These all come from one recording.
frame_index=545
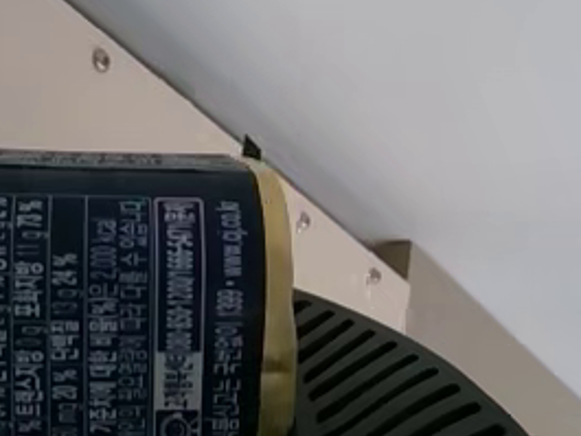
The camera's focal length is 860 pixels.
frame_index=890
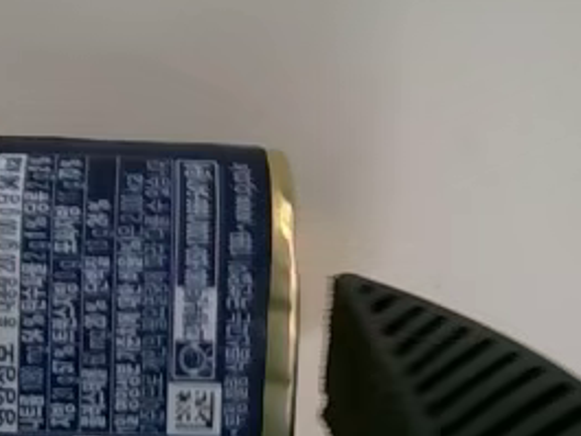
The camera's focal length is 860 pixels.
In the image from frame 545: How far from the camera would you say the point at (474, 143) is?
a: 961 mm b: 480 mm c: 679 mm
c
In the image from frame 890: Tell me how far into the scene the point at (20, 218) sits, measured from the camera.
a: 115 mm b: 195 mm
a
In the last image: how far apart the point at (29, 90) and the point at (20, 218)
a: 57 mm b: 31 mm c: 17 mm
a
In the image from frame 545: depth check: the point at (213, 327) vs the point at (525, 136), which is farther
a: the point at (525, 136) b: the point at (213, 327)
a
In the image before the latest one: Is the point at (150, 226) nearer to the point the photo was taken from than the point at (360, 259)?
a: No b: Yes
b
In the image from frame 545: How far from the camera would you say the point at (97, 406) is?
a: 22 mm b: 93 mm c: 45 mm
b
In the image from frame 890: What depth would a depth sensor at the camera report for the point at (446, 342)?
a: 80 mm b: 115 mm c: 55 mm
b
